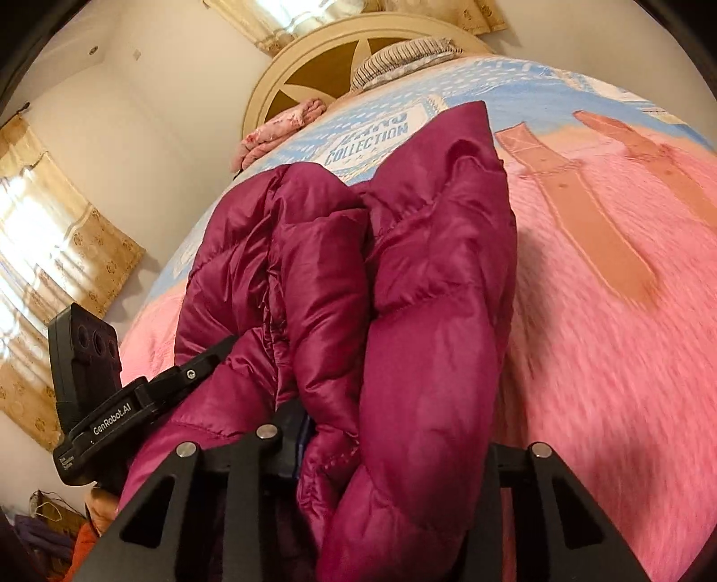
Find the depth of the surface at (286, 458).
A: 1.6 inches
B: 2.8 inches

B

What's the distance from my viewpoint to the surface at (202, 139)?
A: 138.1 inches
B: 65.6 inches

B

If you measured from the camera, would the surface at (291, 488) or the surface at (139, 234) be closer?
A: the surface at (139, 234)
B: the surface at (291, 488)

B

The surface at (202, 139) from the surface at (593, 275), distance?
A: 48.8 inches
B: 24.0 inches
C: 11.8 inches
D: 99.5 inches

D

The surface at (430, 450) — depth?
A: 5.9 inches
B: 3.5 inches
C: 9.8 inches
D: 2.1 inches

D

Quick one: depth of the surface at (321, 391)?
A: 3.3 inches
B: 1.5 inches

A

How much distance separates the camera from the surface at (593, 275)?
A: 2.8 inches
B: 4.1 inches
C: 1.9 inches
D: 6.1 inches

B

